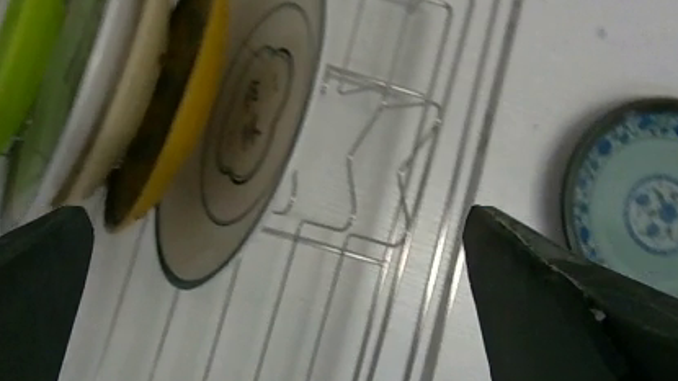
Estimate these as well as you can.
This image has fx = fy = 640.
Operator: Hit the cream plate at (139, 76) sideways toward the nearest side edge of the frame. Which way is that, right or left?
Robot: Left
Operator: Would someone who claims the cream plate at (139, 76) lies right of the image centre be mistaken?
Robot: Yes
